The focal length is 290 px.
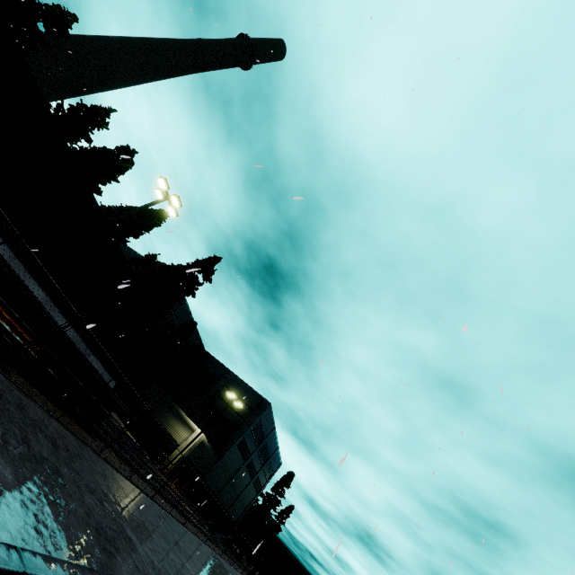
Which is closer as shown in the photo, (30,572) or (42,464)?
(30,572)

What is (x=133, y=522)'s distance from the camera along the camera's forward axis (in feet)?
26.2

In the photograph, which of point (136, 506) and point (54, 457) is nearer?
point (54, 457)

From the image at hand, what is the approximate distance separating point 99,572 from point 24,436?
9.66 feet

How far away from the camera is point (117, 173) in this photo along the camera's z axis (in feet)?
105

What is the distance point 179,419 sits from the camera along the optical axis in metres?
33.8

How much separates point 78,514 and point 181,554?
25.5ft

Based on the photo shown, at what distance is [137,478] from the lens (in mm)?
13727

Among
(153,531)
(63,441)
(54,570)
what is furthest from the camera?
(153,531)

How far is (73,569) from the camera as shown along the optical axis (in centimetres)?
384

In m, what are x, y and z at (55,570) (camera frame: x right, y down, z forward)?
(-2.82, 3.43, 3.49)

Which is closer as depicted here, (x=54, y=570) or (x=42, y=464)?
(x=54, y=570)

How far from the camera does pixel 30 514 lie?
12.8 feet

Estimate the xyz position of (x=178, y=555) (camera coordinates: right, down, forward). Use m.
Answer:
(-3.78, 9.28, 9.95)

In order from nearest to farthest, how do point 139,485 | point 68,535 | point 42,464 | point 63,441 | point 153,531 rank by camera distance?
1. point 68,535
2. point 42,464
3. point 63,441
4. point 153,531
5. point 139,485

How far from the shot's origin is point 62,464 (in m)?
6.34

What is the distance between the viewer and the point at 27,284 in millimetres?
7816

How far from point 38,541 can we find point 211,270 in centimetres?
2378

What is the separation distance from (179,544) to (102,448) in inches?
198

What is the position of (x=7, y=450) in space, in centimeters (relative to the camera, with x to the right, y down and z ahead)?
(-448, 261, 460)

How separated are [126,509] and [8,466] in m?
5.45

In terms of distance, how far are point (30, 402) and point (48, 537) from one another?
4.87 m

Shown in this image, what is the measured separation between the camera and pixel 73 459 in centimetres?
723
